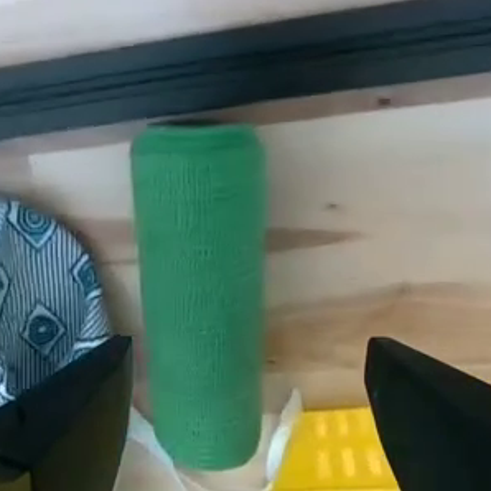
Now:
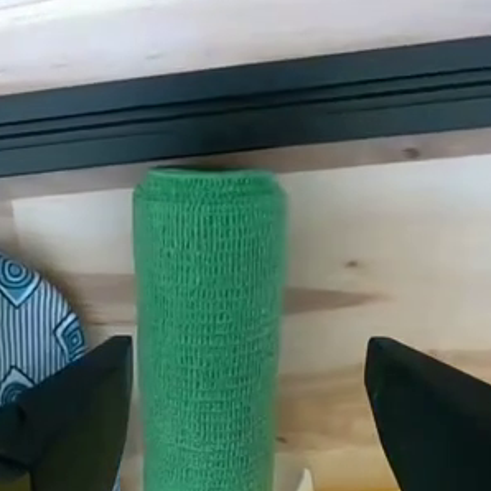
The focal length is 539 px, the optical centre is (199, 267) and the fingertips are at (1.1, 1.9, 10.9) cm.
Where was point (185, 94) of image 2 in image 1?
[173, 58]
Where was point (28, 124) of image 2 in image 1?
[40, 90]
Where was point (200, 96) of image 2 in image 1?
[190, 59]
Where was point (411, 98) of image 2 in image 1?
[390, 52]
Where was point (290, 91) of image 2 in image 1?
[275, 51]
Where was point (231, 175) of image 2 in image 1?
[214, 130]
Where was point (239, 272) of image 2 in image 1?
[222, 216]
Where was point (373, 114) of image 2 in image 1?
[351, 68]
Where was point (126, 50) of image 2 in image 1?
[123, 17]
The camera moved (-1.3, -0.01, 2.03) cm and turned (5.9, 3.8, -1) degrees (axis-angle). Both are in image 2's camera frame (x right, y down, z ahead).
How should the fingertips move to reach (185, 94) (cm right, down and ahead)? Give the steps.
In image 1: (173, 58)
Lens distortion: small
Corrected for the turn = (173, 58) rotated by (-5.9, -3.8, 1) degrees = (142, 118)
Disparity in x = 142 − 185 = -43 px
Pixels from centre = 142 − 199 = -57 px
Depth = (focal length × move right − pixels from centre × move ahead) ÷ disparity = (539 × (-1.3) − (-57) × 2.03) ÷ (-43) = (-700.7 − (-115.71)) ÷ (-43) = -584.99 ÷ (-43) = 13.6 cm
Right of the camera = (x − centre x) × depth ÷ focal length = (185 − 199) × 13.6 ÷ 539 = -0.4 cm
Down from the camera = (y − centre y) × depth ÷ focal length = (94 − 267) × 13.6 ÷ 539 = -4.4 cm
From the fingertips = (right, down, depth) − fingertips = (-0.4, -4.4, 13.6) − (1.1, 1.9, 10.9) = (-1.5, -6.3, 2.7) cm
Between the fingers? no
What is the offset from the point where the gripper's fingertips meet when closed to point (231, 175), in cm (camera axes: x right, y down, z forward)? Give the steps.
In image 1: (214, 130)
Lens distortion: small
Corrected for the turn = (214, 130) rotated by (-5.9, -3.8, 1) degrees = (180, 188)
Disparity in x = 180 − 231 = -51 px
Pixels from centre = 180 − 199 = -19 px
Depth = (focal length × move right − pixels from centre × move ahead) ÷ disparity = (539 × (-1.3) − (-19) × 2.03) ÷ (-51) = (-700.7 − (-38.57)) ÷ (-51) = -662.13 ÷ (-51) = 13.0 cm
Right of the camera = (x − centre x) × depth ÷ focal length = (231 − 199) × 13.0 ÷ 539 = 0.8 cm
Down from the camera = (y − centre y) × depth ÷ focal length = (175 − 267) × 13.0 ÷ 539 = -2.2 cm
From the fingertips = (right, down, depth) − fingertips = (0.8, -2.2, 13.0) − (1.1, 1.9, 10.9) = (-0.3, -4.1, 2.1) cm
Between the fingers? no
